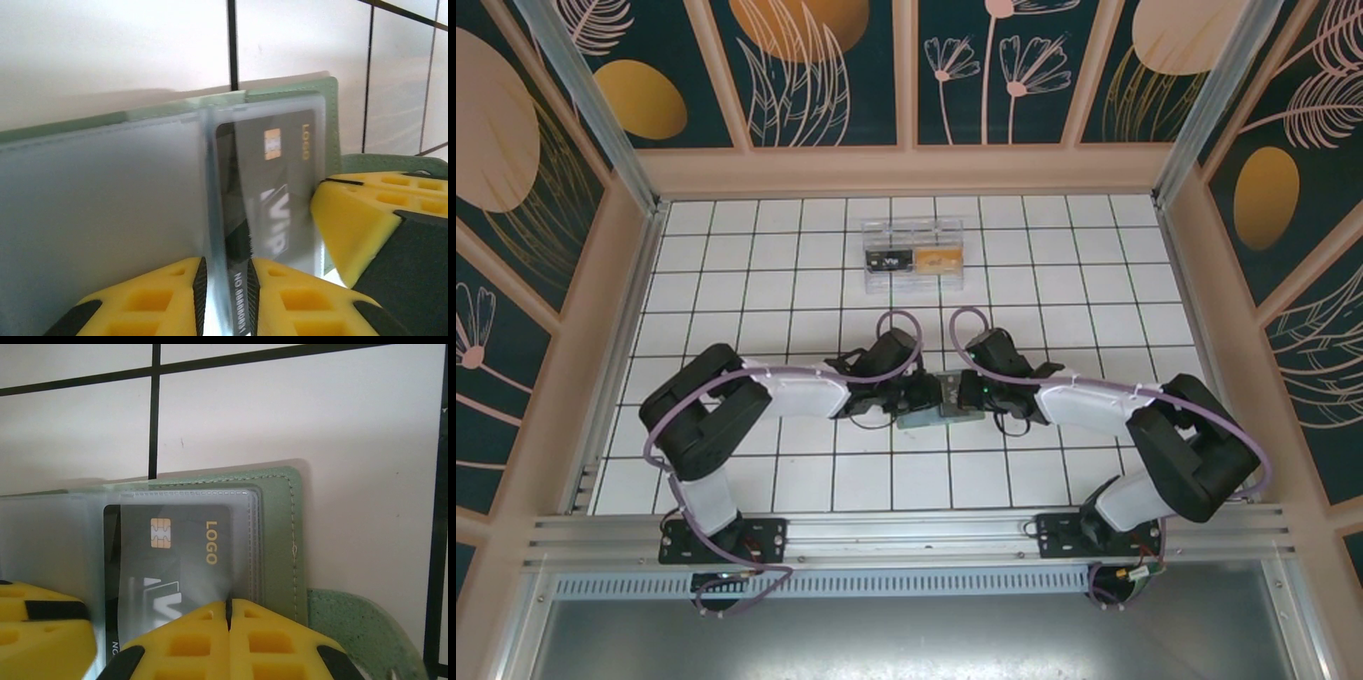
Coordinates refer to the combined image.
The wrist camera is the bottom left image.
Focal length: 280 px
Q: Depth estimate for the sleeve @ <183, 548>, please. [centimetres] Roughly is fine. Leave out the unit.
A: 10
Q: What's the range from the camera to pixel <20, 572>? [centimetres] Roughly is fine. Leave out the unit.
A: 13
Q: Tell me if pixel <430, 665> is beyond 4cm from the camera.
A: yep
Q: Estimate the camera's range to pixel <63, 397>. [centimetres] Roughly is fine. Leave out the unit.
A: 13
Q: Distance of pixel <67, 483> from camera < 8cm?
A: nope
